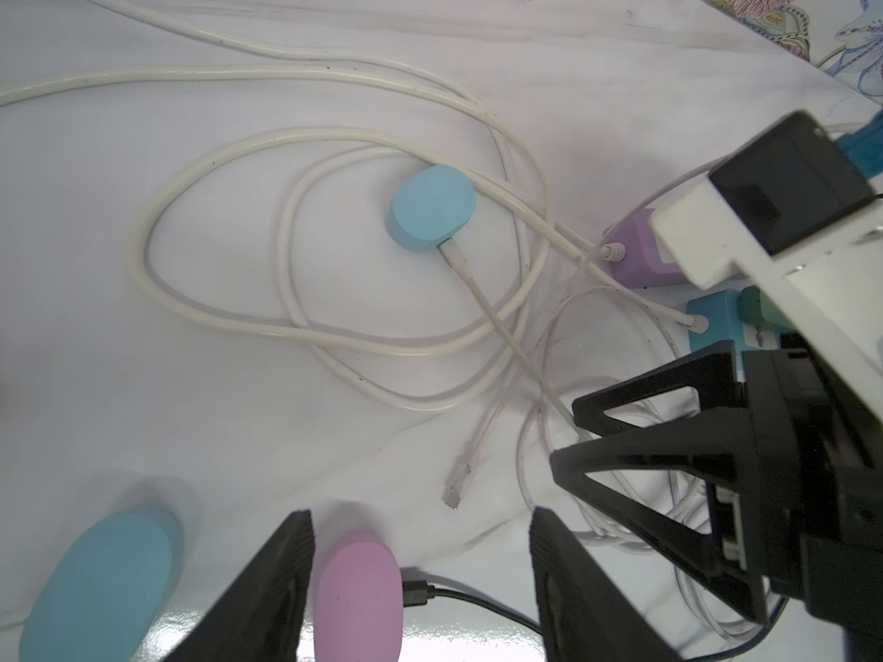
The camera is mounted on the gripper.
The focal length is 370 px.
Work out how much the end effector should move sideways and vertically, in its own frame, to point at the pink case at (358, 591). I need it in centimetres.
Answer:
left: 3.0 centimetres; down: 9.2 centimetres
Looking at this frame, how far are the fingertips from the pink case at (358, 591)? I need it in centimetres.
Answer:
10.4 centimetres
